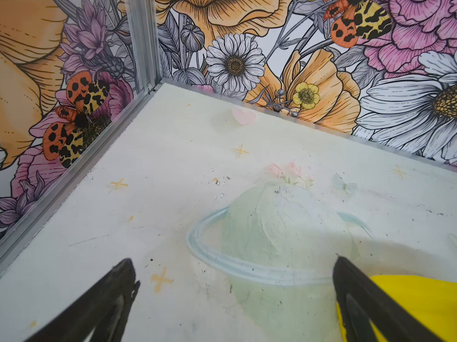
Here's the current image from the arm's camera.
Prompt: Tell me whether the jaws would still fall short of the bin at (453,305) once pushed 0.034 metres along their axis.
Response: Yes

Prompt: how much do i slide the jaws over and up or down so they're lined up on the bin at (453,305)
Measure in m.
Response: 0.237 metres to the right; 0.145 metres down

